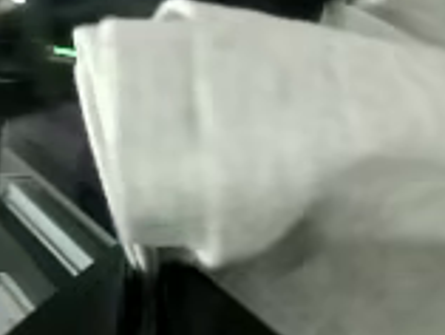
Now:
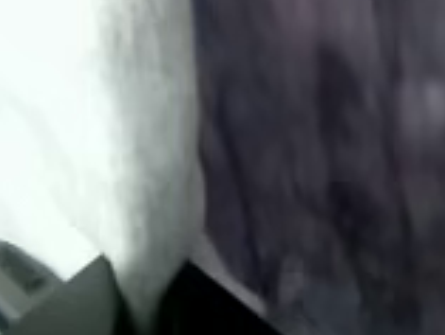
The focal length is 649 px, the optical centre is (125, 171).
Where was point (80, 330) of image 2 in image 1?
on the gripper
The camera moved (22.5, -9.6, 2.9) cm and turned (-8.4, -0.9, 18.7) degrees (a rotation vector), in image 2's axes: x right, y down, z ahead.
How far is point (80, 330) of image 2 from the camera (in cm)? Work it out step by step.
In image 1: it moves with the camera, so can't triangulate
Estimated depth: about 11.2 cm
